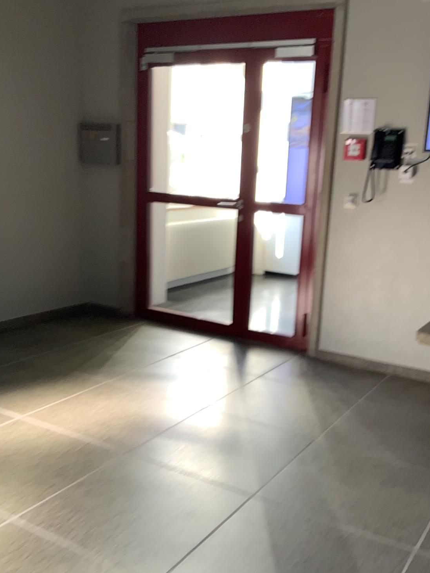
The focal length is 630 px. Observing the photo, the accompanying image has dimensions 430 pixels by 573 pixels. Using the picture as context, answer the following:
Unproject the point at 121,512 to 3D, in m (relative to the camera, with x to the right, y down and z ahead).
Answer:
(-0.38, 0.90, 2.49)

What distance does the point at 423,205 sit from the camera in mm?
4038

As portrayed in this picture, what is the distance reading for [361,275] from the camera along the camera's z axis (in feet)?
14.2

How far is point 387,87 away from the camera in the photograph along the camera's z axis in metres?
4.05

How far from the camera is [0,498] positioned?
257 centimetres

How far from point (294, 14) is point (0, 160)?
2.39 metres

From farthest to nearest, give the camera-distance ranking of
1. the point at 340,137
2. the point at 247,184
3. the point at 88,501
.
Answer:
the point at 247,184
the point at 340,137
the point at 88,501

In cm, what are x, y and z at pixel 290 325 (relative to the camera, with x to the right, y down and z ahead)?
(59, 30, 486)

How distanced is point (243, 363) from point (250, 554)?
7.26ft

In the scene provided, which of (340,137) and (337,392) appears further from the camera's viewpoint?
(340,137)

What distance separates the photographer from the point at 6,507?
2.51 m

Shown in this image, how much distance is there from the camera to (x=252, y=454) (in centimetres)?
303

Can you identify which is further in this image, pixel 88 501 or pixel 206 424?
pixel 206 424

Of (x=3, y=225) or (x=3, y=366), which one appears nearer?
(x=3, y=366)

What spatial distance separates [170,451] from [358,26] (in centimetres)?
292

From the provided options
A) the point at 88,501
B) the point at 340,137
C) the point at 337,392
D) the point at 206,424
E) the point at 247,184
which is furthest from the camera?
the point at 247,184

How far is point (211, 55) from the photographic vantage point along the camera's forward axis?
4.79 metres

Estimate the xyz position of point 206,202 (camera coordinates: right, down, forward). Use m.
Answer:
(-0.07, -0.67, 5.02)

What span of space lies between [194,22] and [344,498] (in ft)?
12.0

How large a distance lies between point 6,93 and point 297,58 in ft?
7.21

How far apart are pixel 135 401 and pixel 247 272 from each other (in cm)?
160

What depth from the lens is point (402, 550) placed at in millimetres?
2278

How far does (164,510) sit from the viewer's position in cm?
252
